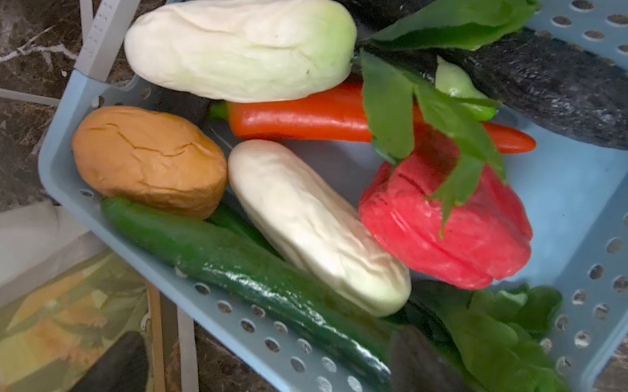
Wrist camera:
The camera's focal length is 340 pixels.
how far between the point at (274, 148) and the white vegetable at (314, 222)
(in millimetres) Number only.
48
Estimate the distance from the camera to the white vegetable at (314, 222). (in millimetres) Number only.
186
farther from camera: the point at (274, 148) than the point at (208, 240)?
Yes.
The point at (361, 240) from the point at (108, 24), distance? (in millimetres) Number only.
176
